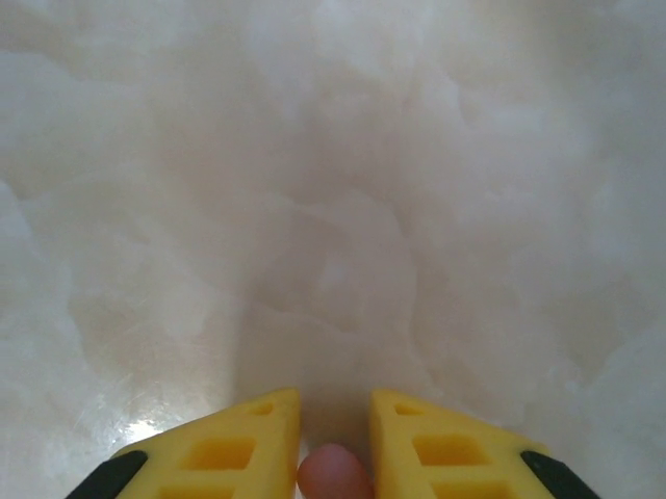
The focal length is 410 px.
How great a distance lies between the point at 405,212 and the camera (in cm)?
9.0

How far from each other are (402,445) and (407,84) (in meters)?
0.070

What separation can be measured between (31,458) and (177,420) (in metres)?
0.035

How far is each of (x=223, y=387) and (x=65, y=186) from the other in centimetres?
5.6

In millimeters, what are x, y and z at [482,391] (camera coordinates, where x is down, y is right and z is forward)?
(32, 34, 94)

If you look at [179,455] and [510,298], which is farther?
[510,298]

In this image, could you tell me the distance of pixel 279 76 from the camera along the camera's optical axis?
0.086 metres

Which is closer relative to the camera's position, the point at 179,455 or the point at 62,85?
the point at 179,455

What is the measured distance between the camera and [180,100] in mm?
86

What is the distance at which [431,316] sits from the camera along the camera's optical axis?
9.2 cm

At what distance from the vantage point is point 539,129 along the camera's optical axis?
0.088 meters

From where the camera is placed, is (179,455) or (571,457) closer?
(179,455)

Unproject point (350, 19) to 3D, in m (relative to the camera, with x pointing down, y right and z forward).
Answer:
(-0.049, 0.004, 0.085)

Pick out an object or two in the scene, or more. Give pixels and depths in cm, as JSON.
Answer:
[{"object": "pink earbud", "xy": [334, 476], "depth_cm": 8.6}]

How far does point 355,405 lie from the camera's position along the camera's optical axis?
94mm

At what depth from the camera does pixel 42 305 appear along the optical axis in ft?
0.295

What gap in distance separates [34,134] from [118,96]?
0.065ft

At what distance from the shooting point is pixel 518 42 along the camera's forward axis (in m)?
0.086
